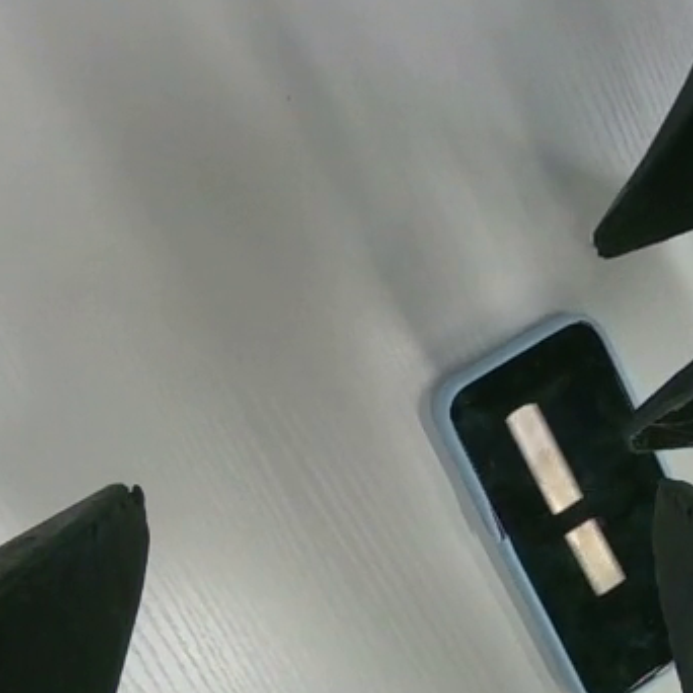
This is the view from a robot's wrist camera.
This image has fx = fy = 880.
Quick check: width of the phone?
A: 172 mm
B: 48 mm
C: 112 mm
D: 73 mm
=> D
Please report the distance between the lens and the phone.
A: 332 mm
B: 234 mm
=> A
